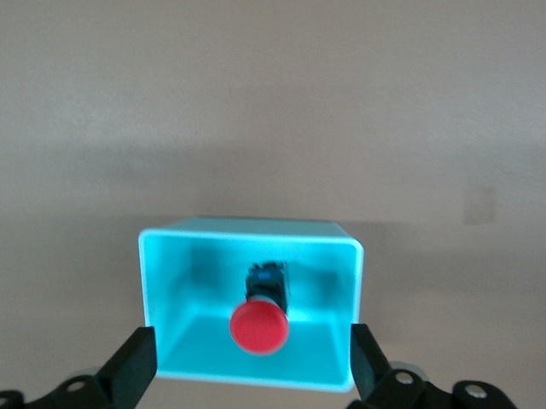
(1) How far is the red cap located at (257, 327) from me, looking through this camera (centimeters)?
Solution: 22 centimeters
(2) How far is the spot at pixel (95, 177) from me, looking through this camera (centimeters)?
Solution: 29 centimeters
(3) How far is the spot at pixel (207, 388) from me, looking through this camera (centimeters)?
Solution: 32 centimeters
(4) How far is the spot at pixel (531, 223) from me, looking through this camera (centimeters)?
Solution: 26 centimeters
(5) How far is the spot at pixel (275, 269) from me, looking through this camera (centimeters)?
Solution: 28 centimeters
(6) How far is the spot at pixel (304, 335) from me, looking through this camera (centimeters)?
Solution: 28 centimeters
